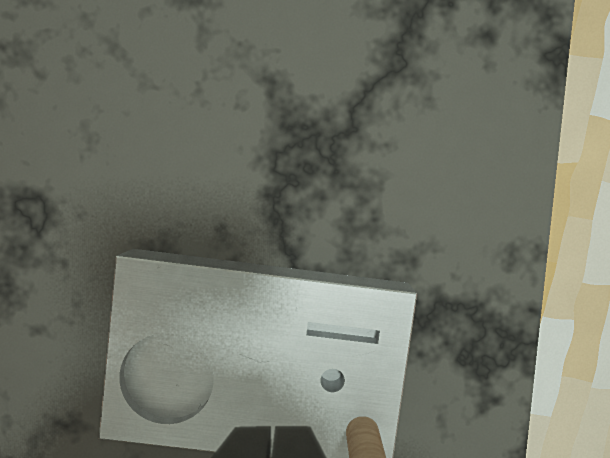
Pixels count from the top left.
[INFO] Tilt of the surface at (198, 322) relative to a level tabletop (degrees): 0
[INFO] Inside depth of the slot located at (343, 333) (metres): 0.008
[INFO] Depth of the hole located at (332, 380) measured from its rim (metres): 0.012
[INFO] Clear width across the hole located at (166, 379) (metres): 0.032
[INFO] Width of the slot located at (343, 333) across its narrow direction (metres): 0.005
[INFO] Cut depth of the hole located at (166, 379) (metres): 0.005
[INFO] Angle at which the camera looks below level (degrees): 85
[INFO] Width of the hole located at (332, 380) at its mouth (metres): 0.009
